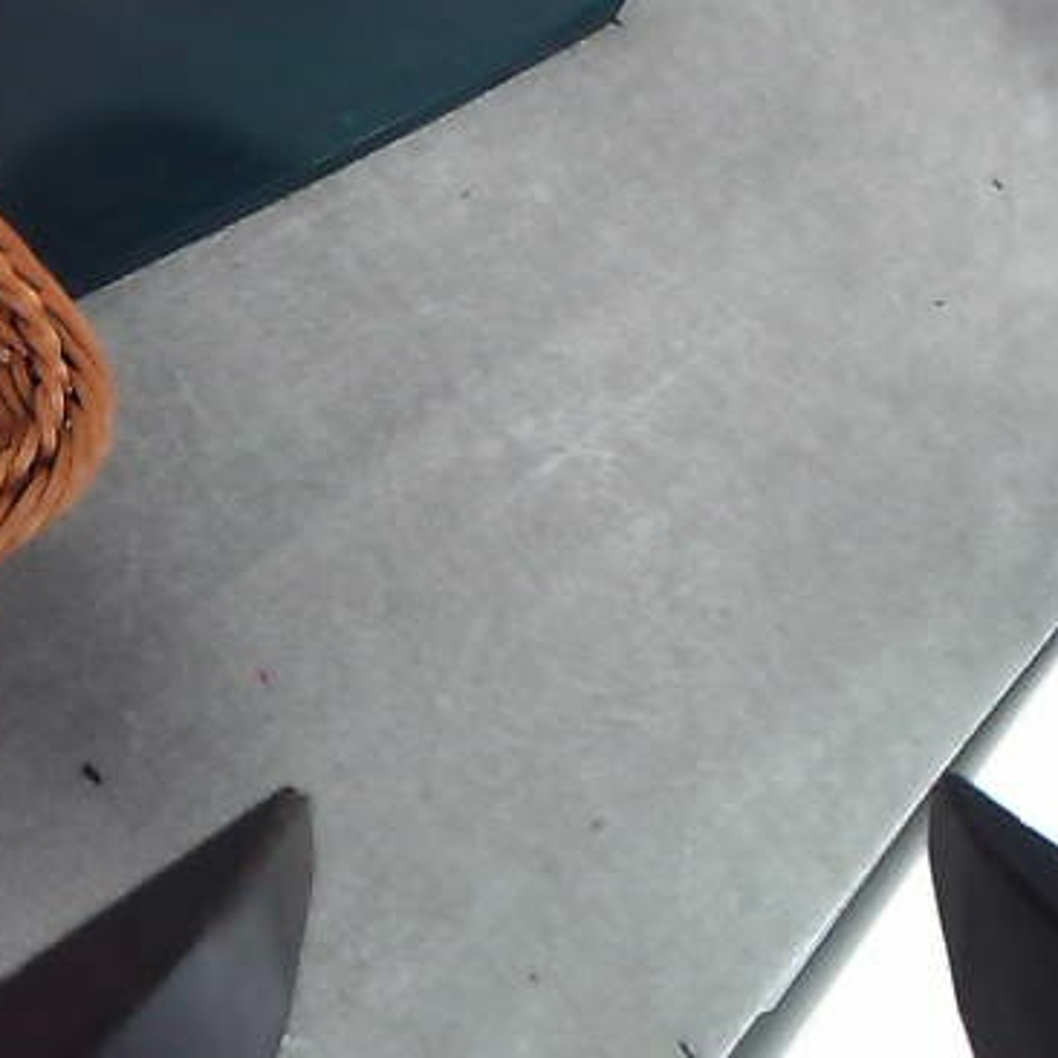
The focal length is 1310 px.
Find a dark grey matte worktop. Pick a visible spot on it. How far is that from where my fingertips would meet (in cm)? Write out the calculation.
Where the fingertips would meet: at (636, 820), depth ≈ 12.3 cm
Dark grey matte worktop: at (634, 472), depth ≈ 38.6 cm
Ahead = object depth - fingertip depth = 38.6 - 12.3 = 26.3 cm
Right of the fingertips ≈ 0.2 cm
Down from the fingertips ≈ -3.9 cm
Distance = √(ahead² + right² + down²) = √(26.3² + 0.2² + (-3.9)²) = 26.6 cm
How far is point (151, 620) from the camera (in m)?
0.309
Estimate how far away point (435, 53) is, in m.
0.407
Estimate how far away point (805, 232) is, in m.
0.458
